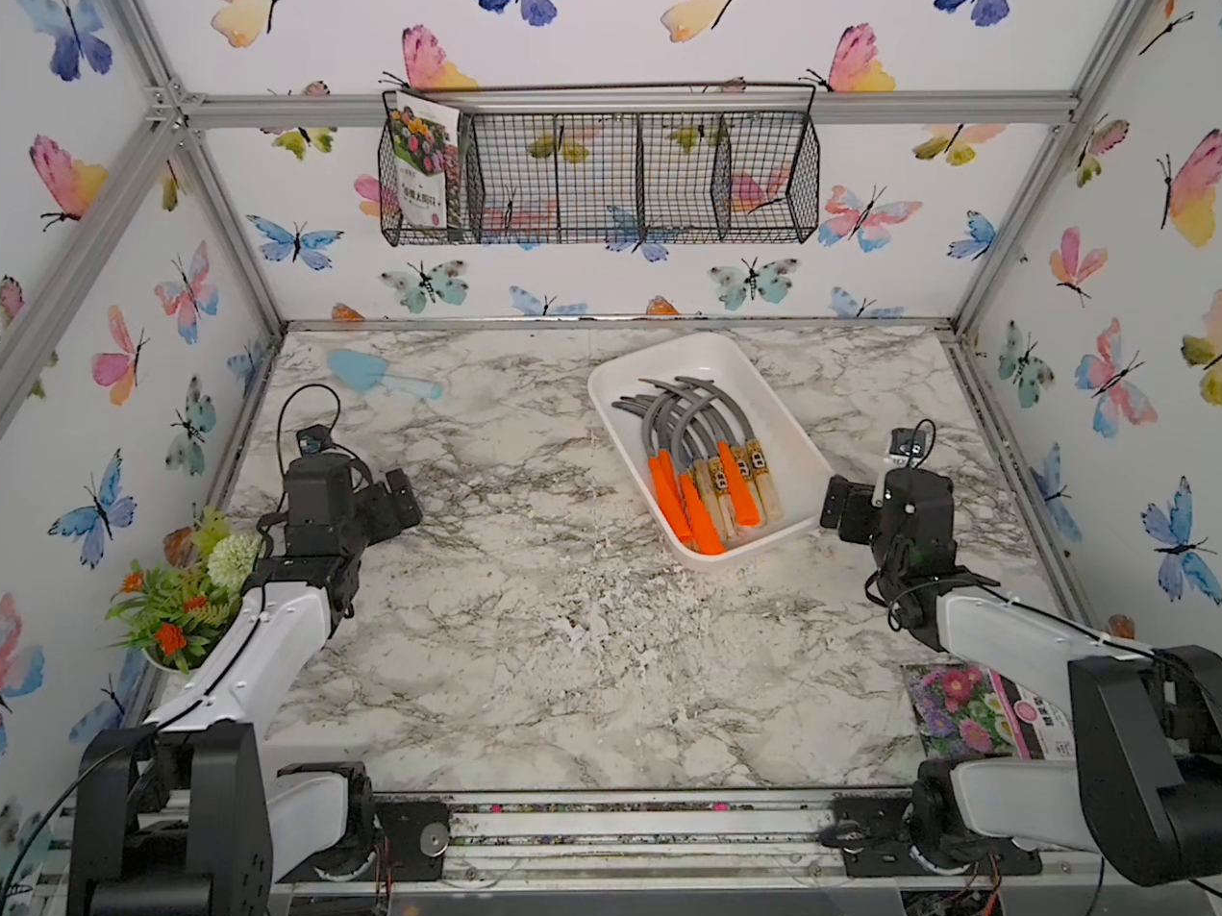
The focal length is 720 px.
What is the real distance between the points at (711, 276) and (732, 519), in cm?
45.1
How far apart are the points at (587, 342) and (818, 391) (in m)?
0.380
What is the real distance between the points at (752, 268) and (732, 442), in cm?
32.2
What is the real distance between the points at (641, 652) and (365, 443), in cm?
50.8
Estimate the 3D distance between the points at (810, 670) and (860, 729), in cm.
8.0
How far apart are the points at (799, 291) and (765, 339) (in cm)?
10.7
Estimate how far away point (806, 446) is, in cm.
99.7
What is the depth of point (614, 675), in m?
0.869
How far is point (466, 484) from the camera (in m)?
1.036
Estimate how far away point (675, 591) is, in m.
0.936
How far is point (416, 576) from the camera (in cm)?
94.7
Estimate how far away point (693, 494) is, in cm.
98.2
